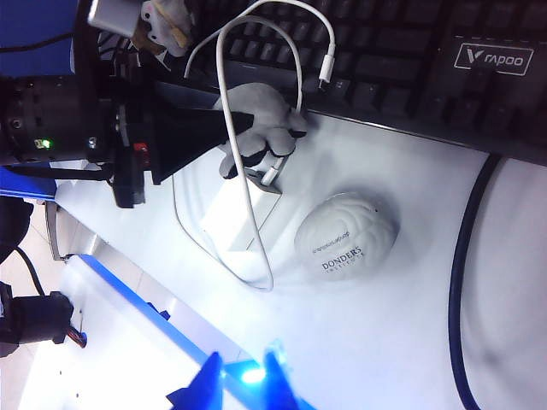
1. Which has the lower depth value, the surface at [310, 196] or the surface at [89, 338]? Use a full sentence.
From the camera's viewpoint, the closer of the surface at [310, 196] and the surface at [89, 338] is the surface at [310, 196].
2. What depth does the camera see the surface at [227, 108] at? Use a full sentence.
The camera sees the surface at [227, 108] at a depth of 26.8 centimeters.
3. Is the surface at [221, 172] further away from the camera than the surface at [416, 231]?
Yep.
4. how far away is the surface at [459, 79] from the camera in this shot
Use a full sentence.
From where the picture was taken, the surface at [459, 79] is about 25.0 centimeters away.
